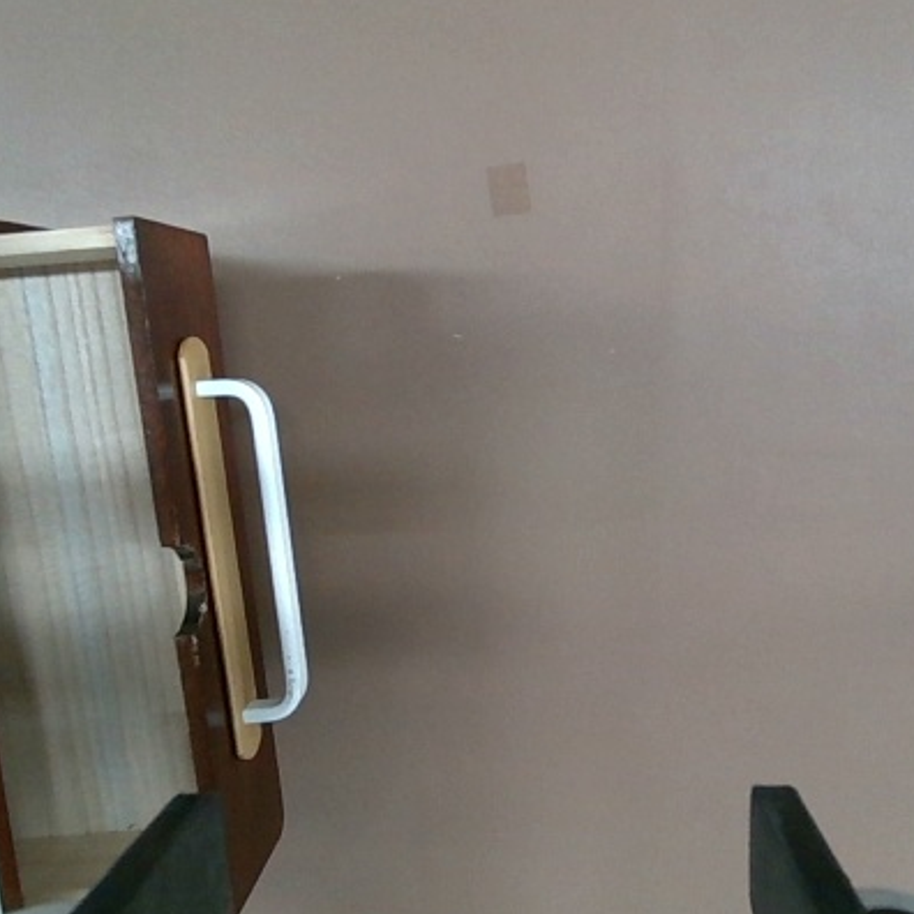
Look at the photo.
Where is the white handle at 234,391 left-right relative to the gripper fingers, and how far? Left: 5.1 inches.
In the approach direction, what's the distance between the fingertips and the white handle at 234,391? 10.2 inches.
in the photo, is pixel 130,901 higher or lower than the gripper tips Lower.
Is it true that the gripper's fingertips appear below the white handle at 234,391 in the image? Yes.
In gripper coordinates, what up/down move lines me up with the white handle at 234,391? Up: 1.9 inches.
